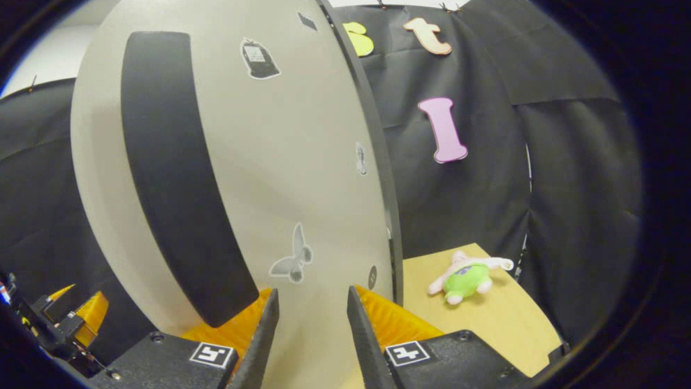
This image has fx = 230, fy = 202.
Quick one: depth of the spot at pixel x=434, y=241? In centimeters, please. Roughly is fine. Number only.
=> 84
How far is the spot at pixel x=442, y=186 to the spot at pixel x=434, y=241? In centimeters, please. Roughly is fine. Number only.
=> 25
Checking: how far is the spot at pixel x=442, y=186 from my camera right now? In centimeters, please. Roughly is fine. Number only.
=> 78
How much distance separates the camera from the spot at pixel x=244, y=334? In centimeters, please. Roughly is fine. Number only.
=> 8
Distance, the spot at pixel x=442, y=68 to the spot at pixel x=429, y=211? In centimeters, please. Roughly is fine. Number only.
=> 62
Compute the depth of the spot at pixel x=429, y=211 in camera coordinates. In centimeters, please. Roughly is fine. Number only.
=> 81
